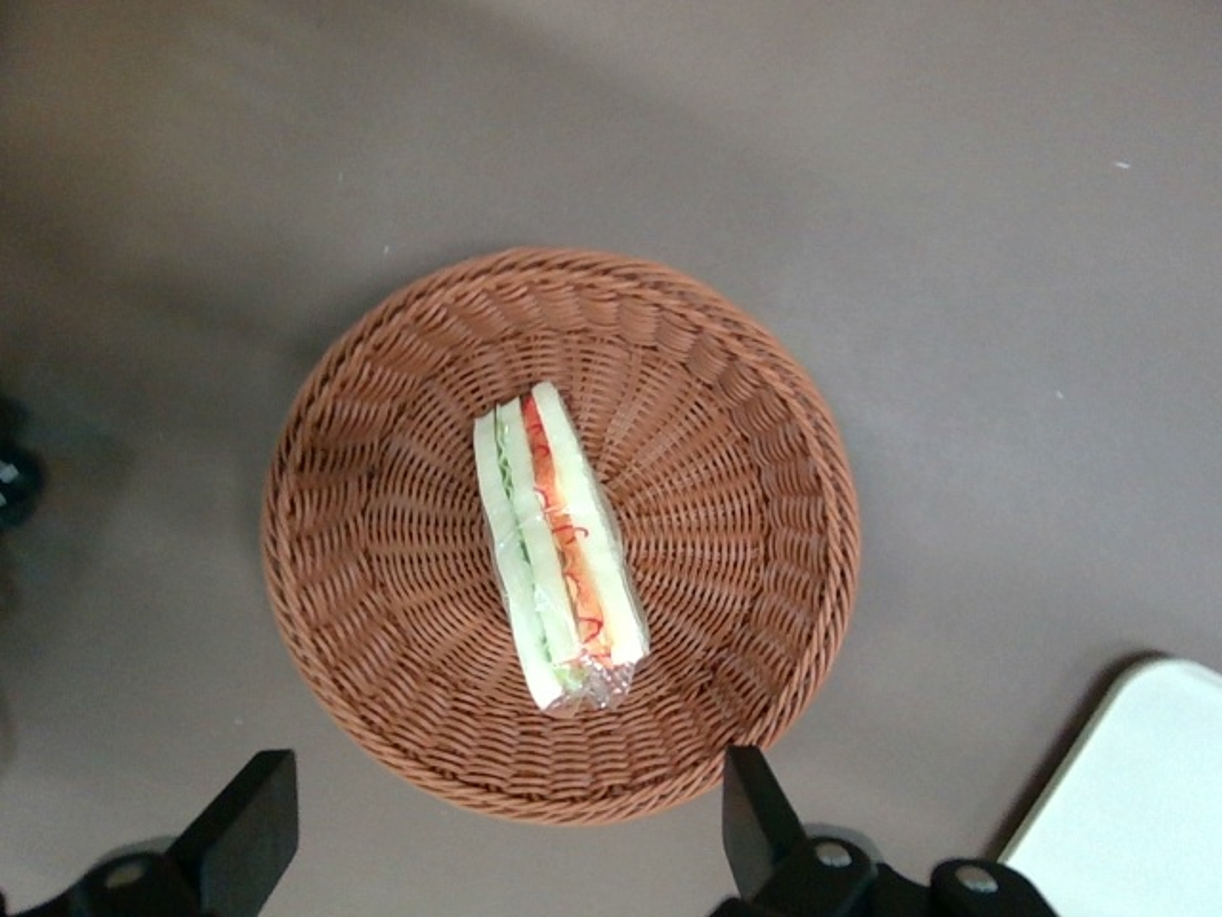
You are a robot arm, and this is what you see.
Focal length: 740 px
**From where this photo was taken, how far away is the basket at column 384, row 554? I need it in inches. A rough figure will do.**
16in

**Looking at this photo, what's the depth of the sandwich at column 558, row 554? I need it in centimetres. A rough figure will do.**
32cm

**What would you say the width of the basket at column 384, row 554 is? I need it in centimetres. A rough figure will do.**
29cm

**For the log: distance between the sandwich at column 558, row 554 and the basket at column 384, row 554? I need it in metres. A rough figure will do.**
0.14m

